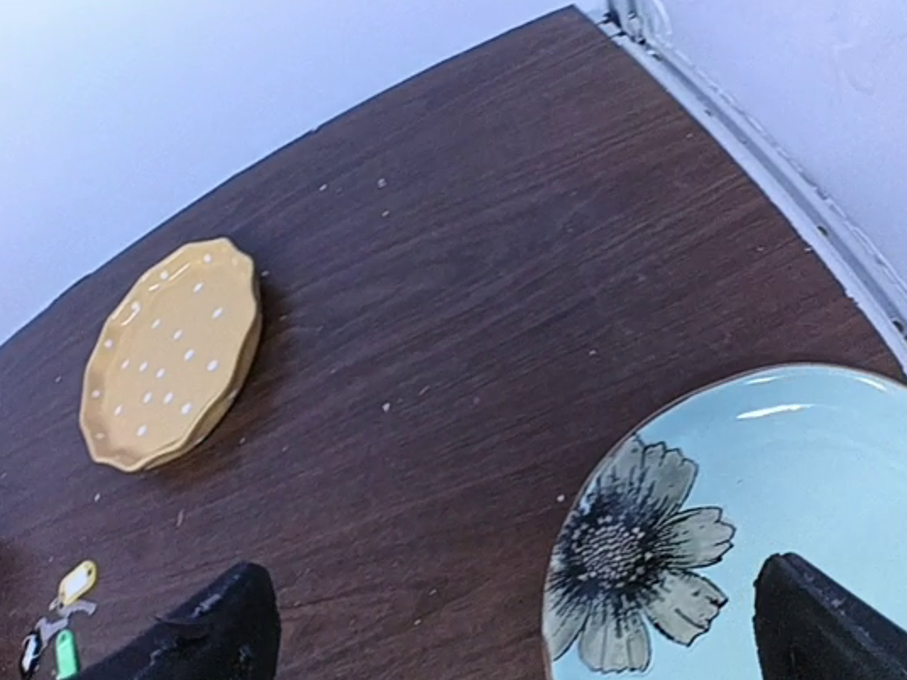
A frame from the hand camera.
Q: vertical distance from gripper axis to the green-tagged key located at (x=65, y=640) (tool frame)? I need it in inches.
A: down 10.0 inches
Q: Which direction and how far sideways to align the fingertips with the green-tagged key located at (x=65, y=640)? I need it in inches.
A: left 12.7 inches
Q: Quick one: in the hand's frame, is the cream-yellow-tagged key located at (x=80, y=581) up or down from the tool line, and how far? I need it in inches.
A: down 8.9 inches
